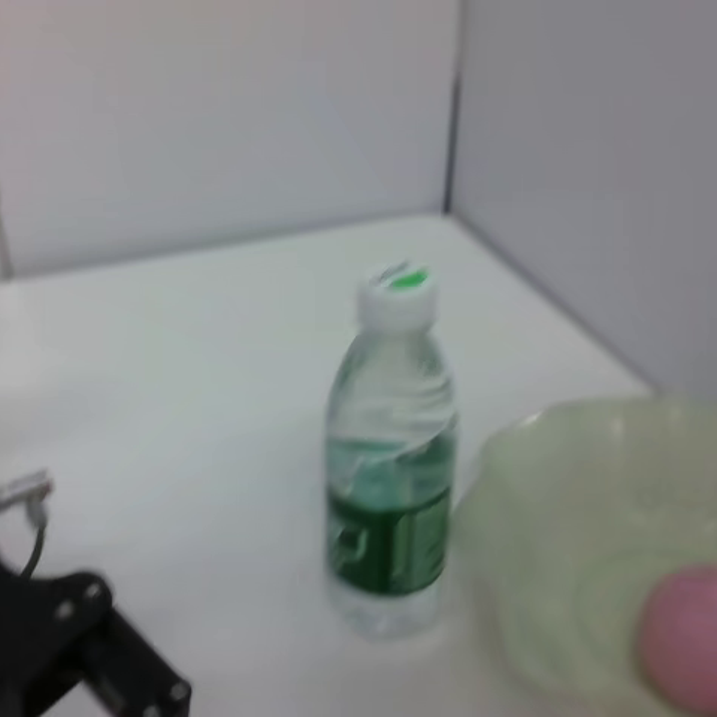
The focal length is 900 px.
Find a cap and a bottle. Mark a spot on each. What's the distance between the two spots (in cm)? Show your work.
Cap: pixel (395, 295), depth ≈ 34.8 cm
Bottle: pixel (392, 407), depth ≈ 36.9 cm
Difference across the image ≈ 4.4 cm
Depth difference = 36.9 - 34.8 = 2.1 cm
Total distance = sqrt(difference across the image^2 + depth difference^2) = sqrt(4.4^2 + 2.1^2) = 4.9 cm
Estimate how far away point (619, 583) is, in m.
0.46
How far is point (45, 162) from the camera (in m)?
0.73
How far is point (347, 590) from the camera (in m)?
0.43
